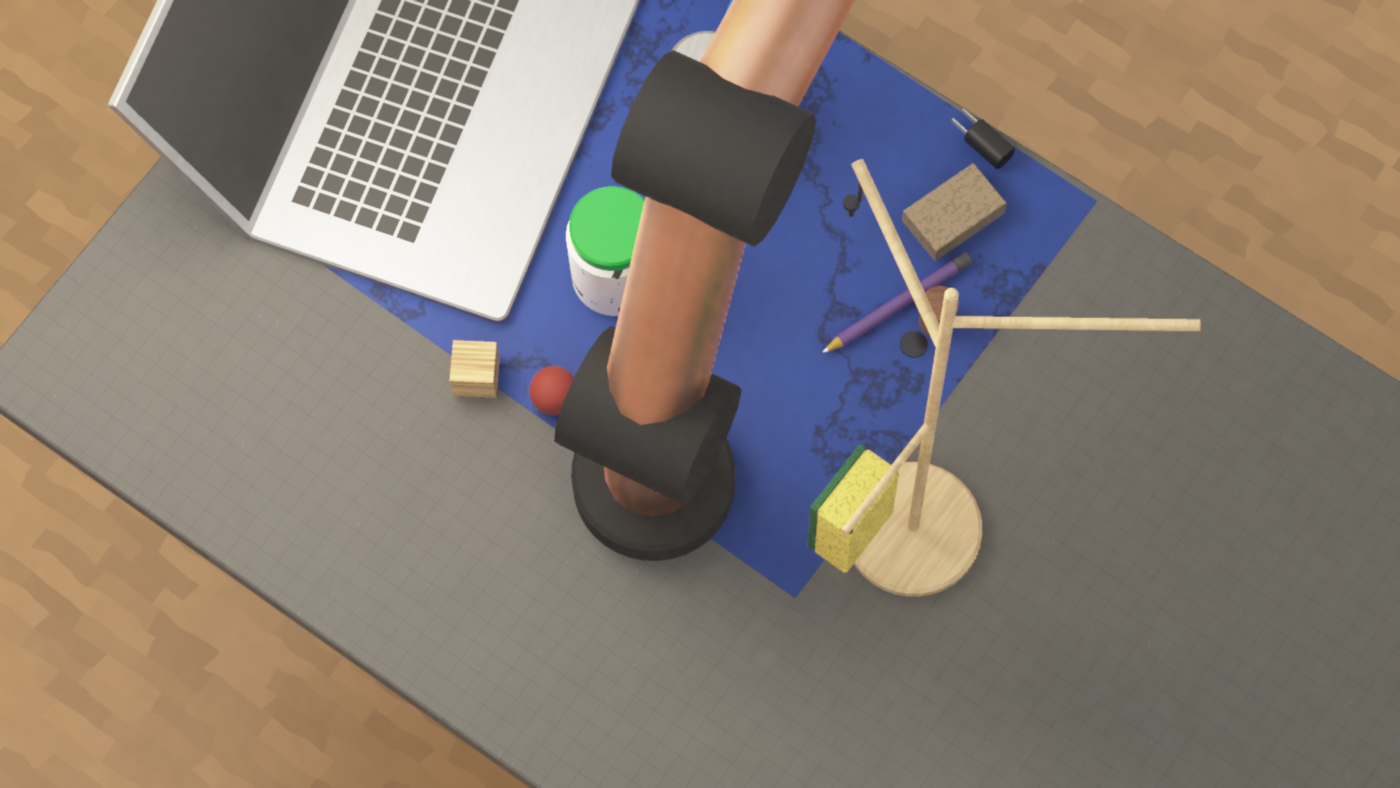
- measured depth of the jar seen at 603,246: 2.5m
- depth reading for the laptop seen at 380,127: 2.6m
- the cube seen at 474,369 z distance from camera: 2.5m
- distance between the laptop seen at 380,127 and the sponge seen at 846,504: 0.6m
- pixel 829,597 distance from lens: 2.5m
- pixel 606,135 camera depth: 2.6m
